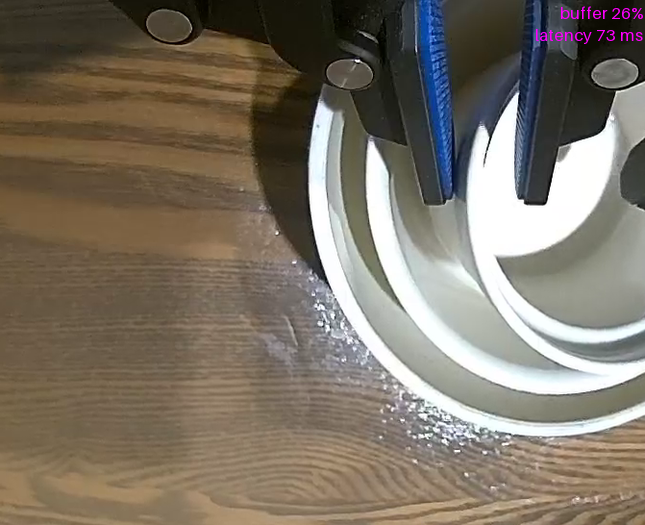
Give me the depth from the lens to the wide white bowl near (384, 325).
0.136 m

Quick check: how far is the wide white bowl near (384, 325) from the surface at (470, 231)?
0.034 m

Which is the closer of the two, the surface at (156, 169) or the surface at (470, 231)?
the surface at (470, 231)

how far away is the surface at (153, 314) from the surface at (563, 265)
0.127 m

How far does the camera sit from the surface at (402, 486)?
0.206 m

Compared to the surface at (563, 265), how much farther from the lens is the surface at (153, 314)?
0.031 m

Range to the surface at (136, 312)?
0.187 m

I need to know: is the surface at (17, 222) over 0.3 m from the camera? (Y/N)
N

